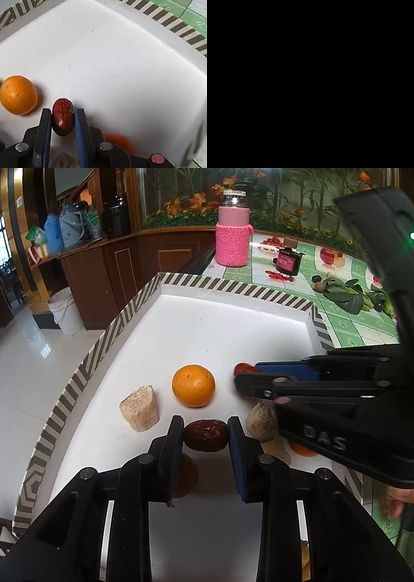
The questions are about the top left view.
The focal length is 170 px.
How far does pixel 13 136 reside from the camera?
126mm

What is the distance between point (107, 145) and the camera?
82 mm

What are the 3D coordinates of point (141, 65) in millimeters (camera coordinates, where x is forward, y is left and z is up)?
(168, -39, 18)

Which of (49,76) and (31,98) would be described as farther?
(49,76)

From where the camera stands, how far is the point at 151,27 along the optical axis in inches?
7.17

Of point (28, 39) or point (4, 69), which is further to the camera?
point (28, 39)

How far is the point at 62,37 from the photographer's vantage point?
0.597 feet

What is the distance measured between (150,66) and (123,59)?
28 millimetres

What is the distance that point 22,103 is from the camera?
4.69 inches

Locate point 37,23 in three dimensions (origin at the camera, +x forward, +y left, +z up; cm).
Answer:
(19.1, 8.1, 7.6)

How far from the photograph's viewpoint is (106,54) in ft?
0.57

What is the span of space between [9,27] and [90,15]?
0.10 metres

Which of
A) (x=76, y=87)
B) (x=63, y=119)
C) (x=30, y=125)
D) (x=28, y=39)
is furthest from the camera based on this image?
(x=28, y=39)

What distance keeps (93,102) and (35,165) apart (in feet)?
0.28

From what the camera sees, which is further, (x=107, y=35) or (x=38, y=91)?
(x=107, y=35)

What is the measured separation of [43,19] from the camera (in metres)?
0.20

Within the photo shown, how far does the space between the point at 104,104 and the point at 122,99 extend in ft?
0.06

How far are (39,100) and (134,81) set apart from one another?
8.9 centimetres

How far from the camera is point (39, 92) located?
14.8cm

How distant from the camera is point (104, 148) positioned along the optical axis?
3.16 inches

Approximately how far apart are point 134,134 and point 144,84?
49 mm

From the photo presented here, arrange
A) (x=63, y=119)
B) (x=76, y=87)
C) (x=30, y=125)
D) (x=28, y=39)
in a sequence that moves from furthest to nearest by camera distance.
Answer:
(x=28, y=39)
(x=76, y=87)
(x=30, y=125)
(x=63, y=119)

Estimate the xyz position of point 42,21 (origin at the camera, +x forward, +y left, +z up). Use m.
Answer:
(0.194, 0.075, 0.080)
